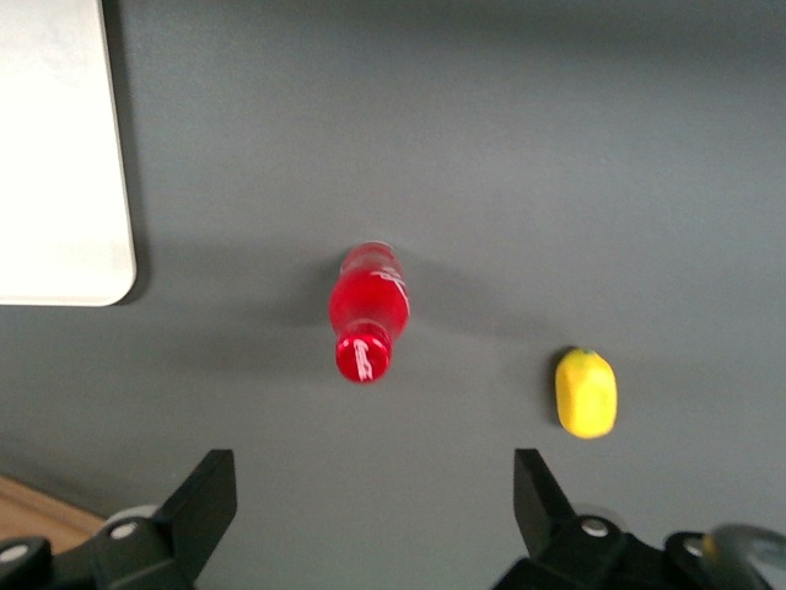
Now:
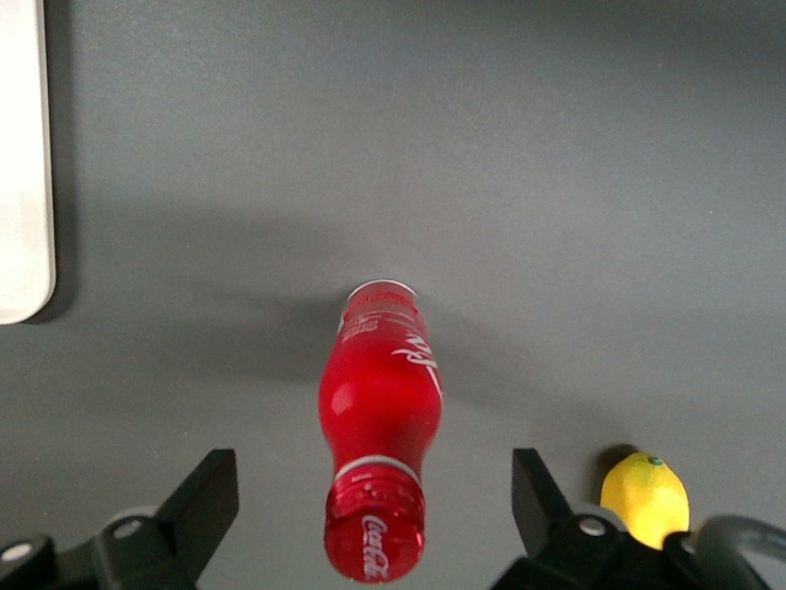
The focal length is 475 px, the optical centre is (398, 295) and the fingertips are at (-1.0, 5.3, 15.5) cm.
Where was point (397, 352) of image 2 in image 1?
[375, 273]
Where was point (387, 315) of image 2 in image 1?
[370, 258]
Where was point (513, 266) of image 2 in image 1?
[463, 218]
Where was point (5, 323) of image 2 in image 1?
[102, 306]
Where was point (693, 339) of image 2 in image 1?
[607, 258]
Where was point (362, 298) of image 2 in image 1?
[354, 253]
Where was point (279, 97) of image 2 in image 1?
[278, 119]
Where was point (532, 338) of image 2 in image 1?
[485, 271]
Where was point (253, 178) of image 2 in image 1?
[267, 179]
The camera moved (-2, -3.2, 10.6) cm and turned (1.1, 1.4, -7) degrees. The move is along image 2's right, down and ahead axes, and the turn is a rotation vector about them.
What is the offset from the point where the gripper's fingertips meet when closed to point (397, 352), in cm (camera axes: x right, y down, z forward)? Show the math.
Match in image 1: (375, 273)
Lens distortion: small
Without the rotation = (375, 273) rotated by (-1.1, -1.4, 7) degrees = (366, 279)
Shift in y = 279 - 352 = -73 px
Pixels from centre = 279 - 295 = -16 px
Depth = (focal length · move down - pixels from centre · move ahead) / shift = (475 · (-3.2) - (-16) · 10.6) / (-73) = (-1520 - (-169.6)) / (-73) = -1350.4 / (-73) = 18.5 cm
Right of the camera = (x - centre x) · depth / focal length = (397 - 398) · 18.5 / 475 = 0.0 cm
Down from the camera = (y - centre y) · depth / focal length = (352 - 295) · 18.5 / 475 = 2.2 cm
Offset = (right, down, depth) - fingertips = (0.0, 2.2, 18.5) - (-1.0, 5.3, 15.5) = (1.0, -3.1, 3.0) cm
Is that point where the fingertips would close? no
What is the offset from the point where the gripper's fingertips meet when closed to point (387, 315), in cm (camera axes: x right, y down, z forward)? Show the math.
Match in image 1: (370, 258)
Lens distortion: small
Without the rotation = (370, 258) rotated by (-1.1, -1.4, 7) degrees = (363, 263)
Shift in y = 263 - 315 = -52 px
Pixels from centre = 263 - 295 = -32 px
Depth = (focal length · move down - pixels from centre · move ahead) / shift = (475 · (-3.2) - (-32) · 10.6) / (-52) = (-1520 - (-339.2)) / (-52) = -1180.8 / (-52) = 22.7 cm
Right of the camera = (x - centre x) · depth / focal length = (387 - 398) · 22.7 / 475 = -0.5 cm
Down from the camera = (y - centre y) · depth / focal length = (315 - 295) · 22.7 / 475 = 1.0 cm
Offset = (right, down, depth) - fingertips = (-0.5, 1.0, 22.7) - (-1.0, 5.3, 15.5) = (0.5, -4.3, 7.2) cm
Is that point where the fingertips would close? no
